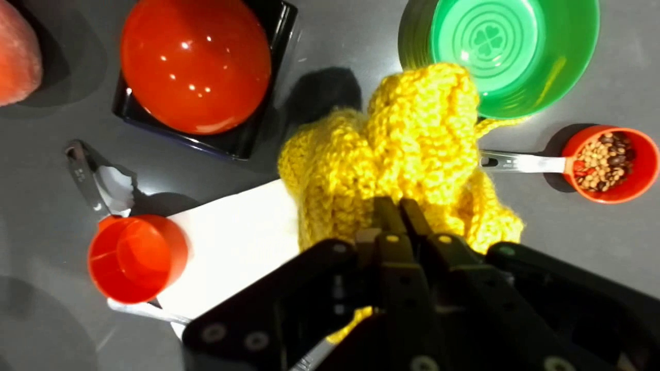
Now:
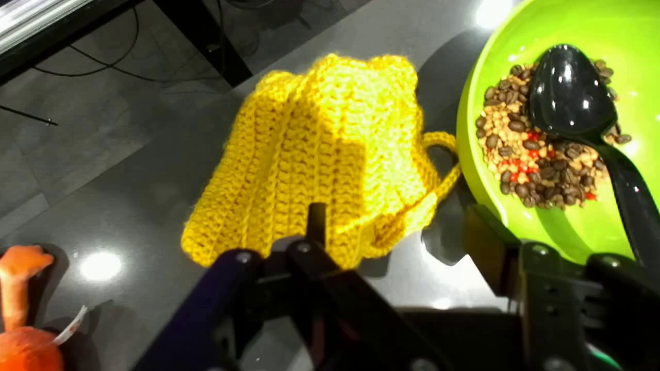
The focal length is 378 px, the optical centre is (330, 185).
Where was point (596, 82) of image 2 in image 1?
out of view
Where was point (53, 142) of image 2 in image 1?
out of view
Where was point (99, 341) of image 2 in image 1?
out of view
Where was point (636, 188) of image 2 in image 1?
out of view
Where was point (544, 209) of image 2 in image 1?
out of view
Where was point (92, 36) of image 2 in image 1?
out of view
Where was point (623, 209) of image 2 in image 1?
out of view
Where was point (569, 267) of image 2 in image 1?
on the gripper
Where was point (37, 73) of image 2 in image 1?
out of view
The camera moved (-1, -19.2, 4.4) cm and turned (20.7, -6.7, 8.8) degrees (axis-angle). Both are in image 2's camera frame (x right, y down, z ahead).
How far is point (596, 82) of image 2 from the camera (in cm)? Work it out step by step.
Same point in image 1: out of view, so can't triangulate
Depth by eye ≈ 26.2 cm
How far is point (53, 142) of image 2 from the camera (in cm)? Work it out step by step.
Same point in image 1: out of view, so can't triangulate
Depth by eye ≈ 127.6 cm
